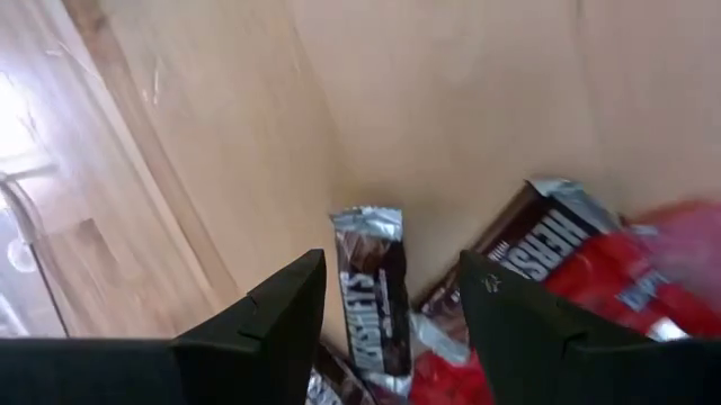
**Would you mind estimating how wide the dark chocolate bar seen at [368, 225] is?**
1.0 inches

